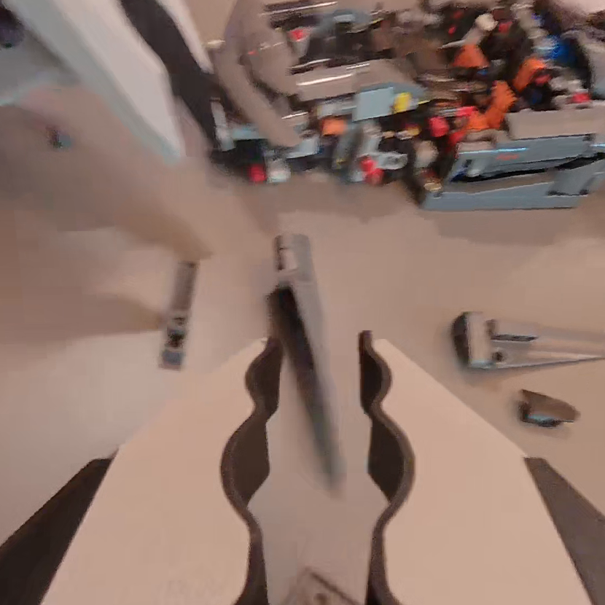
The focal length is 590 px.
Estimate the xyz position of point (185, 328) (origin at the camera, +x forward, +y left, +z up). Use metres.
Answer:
(0.210, 0.041, -0.011)

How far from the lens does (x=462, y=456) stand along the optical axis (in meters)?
0.09

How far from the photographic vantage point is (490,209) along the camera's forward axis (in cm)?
31.1

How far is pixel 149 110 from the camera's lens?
0.634 feet

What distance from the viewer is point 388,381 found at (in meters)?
0.11

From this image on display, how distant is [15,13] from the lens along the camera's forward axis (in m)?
0.19

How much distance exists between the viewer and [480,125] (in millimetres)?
313

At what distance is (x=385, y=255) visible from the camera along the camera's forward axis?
27.2 centimetres

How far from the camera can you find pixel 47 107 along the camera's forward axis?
0.924ft

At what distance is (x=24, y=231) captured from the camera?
23.3 centimetres
